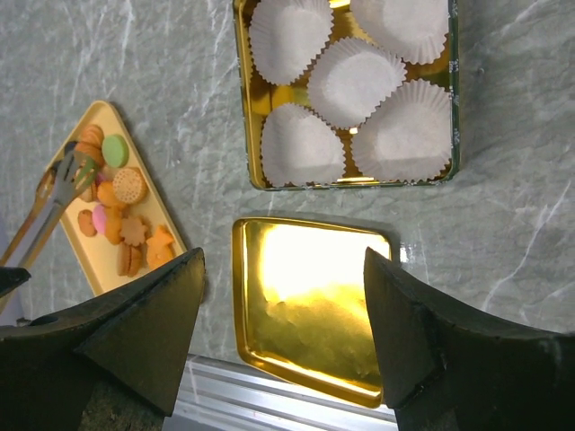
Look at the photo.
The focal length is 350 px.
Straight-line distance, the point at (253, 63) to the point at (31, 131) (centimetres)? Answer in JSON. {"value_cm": 48.3}
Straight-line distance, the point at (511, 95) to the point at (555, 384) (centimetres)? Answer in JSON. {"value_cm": 27.0}
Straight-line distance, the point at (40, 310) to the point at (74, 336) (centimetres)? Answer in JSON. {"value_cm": 77.7}
